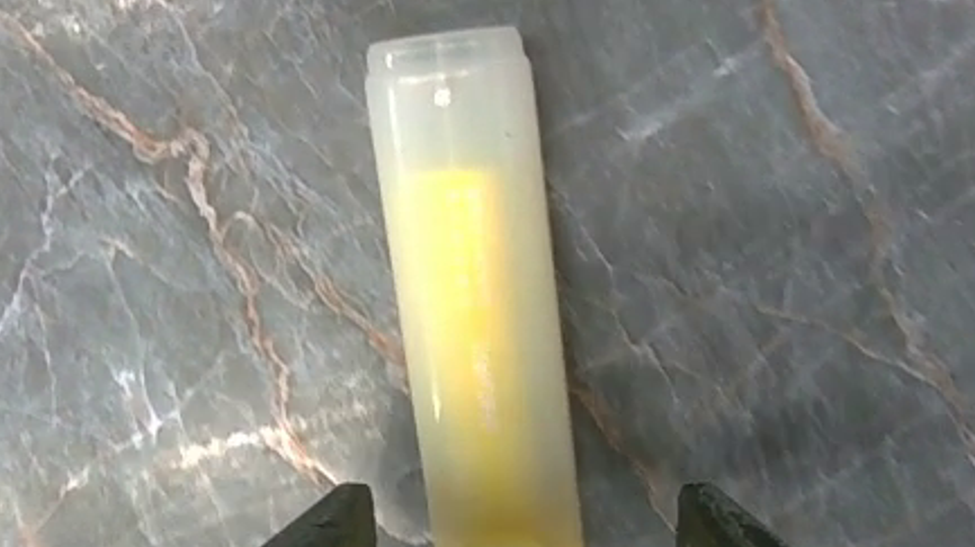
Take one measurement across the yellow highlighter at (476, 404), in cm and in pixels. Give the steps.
True size ≈ 2.3 cm
Edge pixels: (415, 412), (567, 394)
Size in pixels = sqrt((567 - 415)^2 + (412 - 394)^2) = 153 px
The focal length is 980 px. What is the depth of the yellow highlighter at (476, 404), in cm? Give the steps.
Distance from the camera = focal length * true size / size in pixels = 980 * 2.3 / 153 = 14.7 cm
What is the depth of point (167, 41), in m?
0.145
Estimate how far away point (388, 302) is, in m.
0.154
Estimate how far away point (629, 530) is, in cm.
16.3
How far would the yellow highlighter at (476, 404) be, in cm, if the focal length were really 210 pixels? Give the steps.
Distance from the camera = focal length * true size / size in pixels = 210 * 2.3 / 153 = 3.2 cm
